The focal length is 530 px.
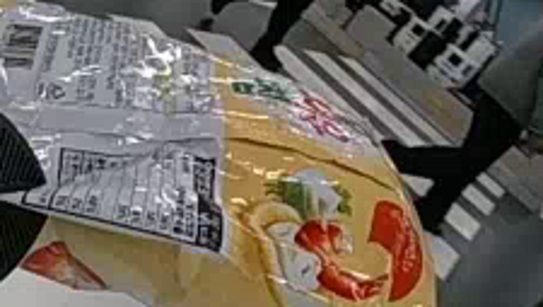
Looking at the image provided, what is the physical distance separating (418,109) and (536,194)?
5.113 feet

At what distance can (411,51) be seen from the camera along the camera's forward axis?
29.491ft

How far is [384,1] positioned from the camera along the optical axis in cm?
881.0

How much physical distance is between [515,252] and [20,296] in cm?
448.9

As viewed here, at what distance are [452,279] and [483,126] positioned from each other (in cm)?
89.0

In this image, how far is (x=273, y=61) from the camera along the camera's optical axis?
4259 mm

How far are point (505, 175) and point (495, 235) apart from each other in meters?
2.06

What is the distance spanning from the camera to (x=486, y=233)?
4.17 meters

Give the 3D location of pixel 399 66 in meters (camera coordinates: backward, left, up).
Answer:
(-7.363, -1.675, 1.148)

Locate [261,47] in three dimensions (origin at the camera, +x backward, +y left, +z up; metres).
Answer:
(-4.276, 0.092, 0.842)

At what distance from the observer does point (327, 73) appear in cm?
503.7

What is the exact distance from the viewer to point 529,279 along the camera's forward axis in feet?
12.95

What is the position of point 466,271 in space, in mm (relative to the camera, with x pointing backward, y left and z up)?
(-3271, -1167, -720)

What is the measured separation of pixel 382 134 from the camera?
4.55 m

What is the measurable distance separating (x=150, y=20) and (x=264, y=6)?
2571 mm

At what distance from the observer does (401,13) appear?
890.1cm

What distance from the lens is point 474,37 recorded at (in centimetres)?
939.9
